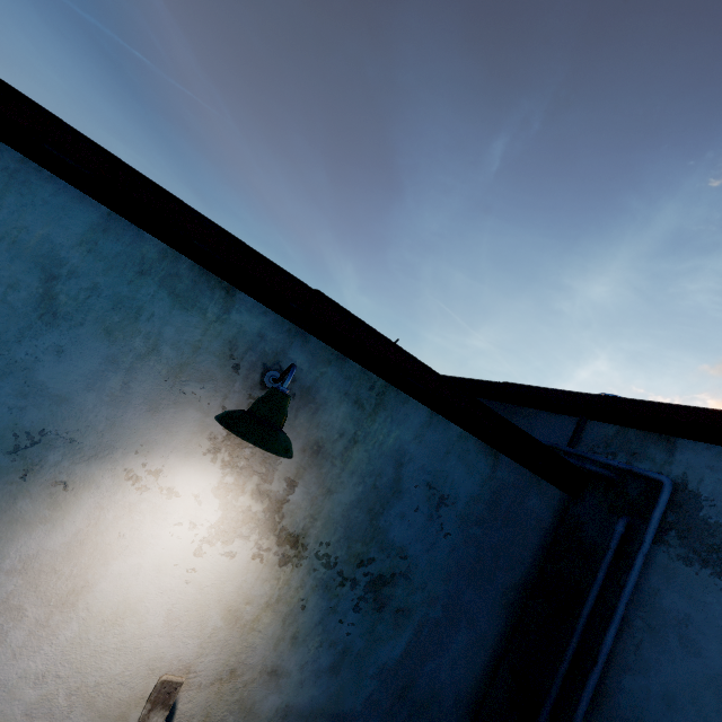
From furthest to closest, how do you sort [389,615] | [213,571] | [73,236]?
[389,615], [213,571], [73,236]

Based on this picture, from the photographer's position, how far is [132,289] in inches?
83.9

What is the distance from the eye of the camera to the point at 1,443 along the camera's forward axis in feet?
6.39

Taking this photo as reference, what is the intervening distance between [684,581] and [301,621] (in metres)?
2.68

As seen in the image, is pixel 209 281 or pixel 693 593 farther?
pixel 693 593

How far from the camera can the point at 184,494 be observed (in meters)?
2.27

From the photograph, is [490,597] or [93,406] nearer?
[93,406]

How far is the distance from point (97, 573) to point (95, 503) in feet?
1.37

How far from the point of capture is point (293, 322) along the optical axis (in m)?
2.41

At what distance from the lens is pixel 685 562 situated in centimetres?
255

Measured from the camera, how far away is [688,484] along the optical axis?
2.76 m

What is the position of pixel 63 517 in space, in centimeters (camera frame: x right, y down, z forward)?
(-169, 89, 205)

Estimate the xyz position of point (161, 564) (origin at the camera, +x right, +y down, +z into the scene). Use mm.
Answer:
(-1233, 1261, 2236)

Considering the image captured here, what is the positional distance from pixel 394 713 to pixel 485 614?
3.43 ft

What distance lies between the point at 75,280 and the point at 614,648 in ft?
14.2

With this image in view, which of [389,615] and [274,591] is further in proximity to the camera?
[389,615]

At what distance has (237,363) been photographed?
235 cm

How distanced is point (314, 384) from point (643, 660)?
2.94 meters

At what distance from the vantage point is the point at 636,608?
8.64ft

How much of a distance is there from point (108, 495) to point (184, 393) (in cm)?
72

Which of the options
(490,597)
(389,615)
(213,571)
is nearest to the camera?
(213,571)

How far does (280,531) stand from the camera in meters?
2.48

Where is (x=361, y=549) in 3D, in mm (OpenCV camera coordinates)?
(4, 1414, 2701)
